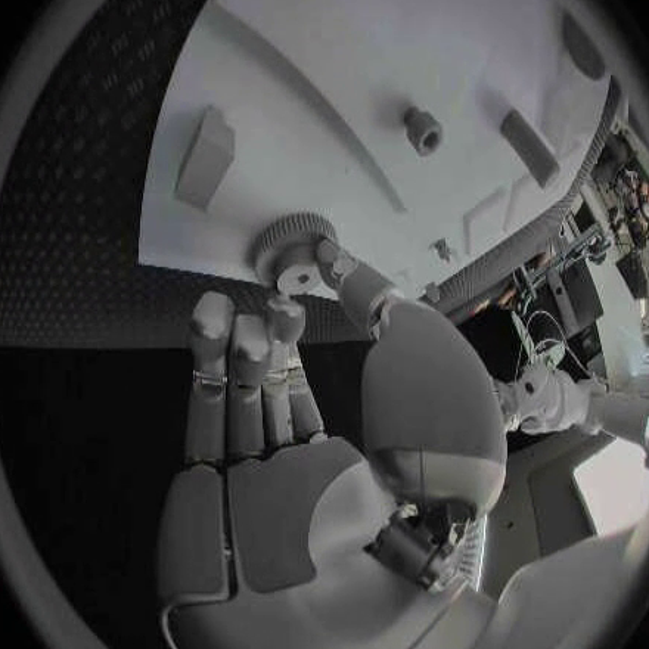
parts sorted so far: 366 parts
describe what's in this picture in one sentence a robotic hand reaches for a toothed wheel at the edge of a pale work surface with a few other parts scattered on it, seen through a fisheye lens.
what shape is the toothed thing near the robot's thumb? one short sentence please it's round, with teeth around its rim.
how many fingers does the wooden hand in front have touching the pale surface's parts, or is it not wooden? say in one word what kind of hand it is robotic
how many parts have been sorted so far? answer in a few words 366 parts so far
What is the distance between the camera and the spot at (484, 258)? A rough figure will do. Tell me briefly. 30 centimetres from the camera.
